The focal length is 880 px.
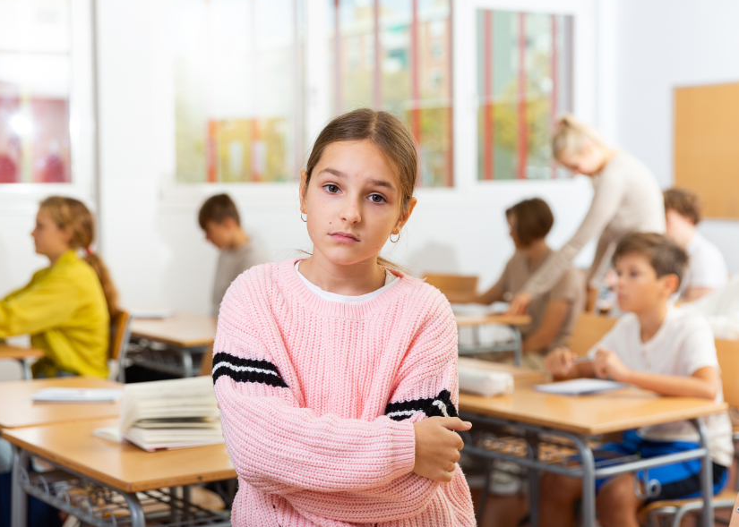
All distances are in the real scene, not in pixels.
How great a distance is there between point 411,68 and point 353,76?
1.51 ft

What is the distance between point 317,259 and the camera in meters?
1.33

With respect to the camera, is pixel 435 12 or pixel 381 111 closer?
pixel 381 111

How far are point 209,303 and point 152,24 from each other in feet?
5.51

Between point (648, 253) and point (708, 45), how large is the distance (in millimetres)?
3854

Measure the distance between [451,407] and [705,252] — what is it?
369 cm

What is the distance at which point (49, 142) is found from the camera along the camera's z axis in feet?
16.2

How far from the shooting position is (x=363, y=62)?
18.8ft

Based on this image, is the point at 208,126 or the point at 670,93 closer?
the point at 208,126

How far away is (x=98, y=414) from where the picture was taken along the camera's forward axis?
2.24m

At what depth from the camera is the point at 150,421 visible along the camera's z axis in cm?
188

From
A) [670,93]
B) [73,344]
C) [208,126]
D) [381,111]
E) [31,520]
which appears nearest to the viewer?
[381,111]

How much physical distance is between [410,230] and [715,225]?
2.22m

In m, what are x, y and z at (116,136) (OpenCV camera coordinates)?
(-1.44, -0.73, 5.02)

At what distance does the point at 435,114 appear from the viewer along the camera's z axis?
607 centimetres

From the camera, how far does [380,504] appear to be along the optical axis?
4.01 feet

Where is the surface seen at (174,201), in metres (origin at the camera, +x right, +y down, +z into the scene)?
(-1.15, -0.36, 5.18)

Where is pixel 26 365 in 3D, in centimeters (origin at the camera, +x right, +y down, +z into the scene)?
(-129, 38, 330)

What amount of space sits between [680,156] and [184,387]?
520cm

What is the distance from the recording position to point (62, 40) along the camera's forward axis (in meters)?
4.91

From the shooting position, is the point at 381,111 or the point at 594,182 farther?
the point at 594,182

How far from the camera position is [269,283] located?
1333mm

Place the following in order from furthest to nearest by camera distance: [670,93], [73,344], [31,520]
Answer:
[670,93], [73,344], [31,520]
